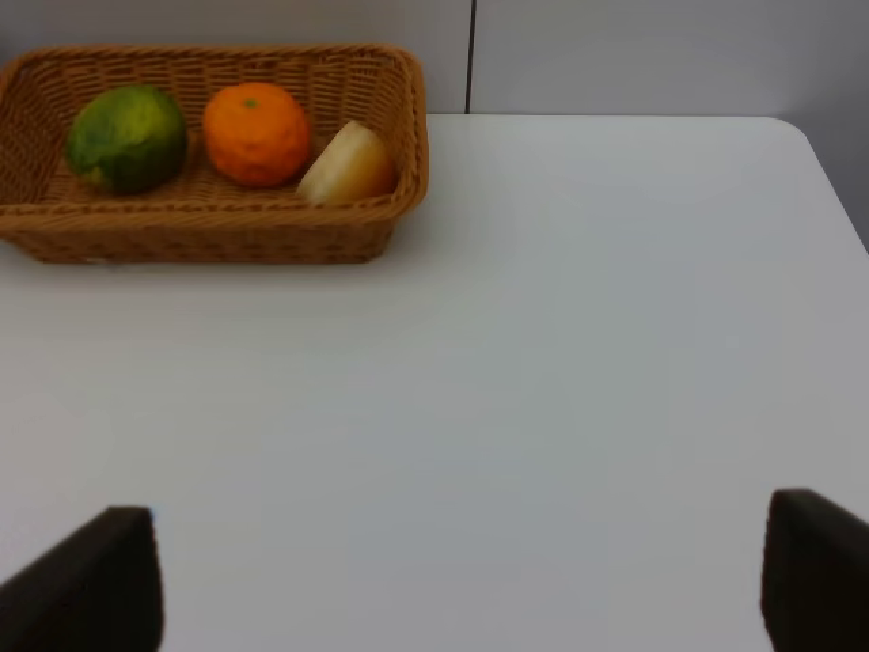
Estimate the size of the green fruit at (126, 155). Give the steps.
Real size ≈ 6.8 cm
Opposite edges: (126, 87), (126, 193)
Size in the image = 193 − 87 = 106 px
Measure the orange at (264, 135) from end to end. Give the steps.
Real size ≈ 7.1 cm
Opposite edges: (204, 135), (310, 135)
Size in the image = 310 − 204 = 106 px
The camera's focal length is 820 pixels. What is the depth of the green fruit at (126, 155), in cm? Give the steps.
Distance from the camera = focal length × real size / size in the image = 820 × 6.8 / 106 = 52.6 cm
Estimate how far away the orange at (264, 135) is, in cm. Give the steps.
Distance from the camera = focal length × real size / size in the image = 820 × 7.1 / 106 = 54.9 cm
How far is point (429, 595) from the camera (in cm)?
39.1
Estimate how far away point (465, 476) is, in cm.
43.7
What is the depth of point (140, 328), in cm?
50.8
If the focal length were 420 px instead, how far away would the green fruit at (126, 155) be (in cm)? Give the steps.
Distance from the camera = focal length × real size / size in the image = 420 × 6.8 / 106 = 26.9 cm
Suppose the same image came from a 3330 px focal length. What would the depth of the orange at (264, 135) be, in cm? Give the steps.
Distance from the camera = focal length × real size / size in the image = 3330 × 7.1 / 106 = 223.0 cm
